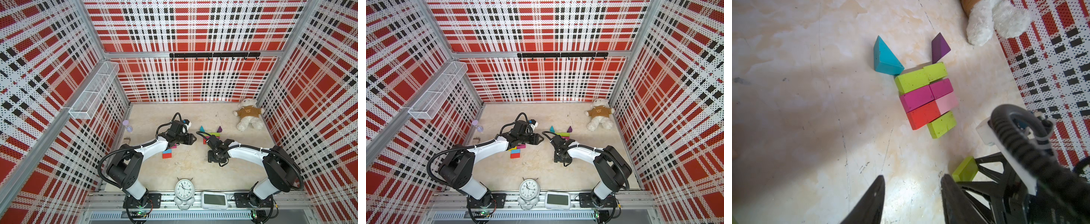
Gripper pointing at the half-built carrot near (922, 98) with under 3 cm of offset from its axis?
Yes.

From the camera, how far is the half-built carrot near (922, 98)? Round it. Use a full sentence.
As far as I can tell, the half-built carrot near (922, 98) is 22 cm from the camera.

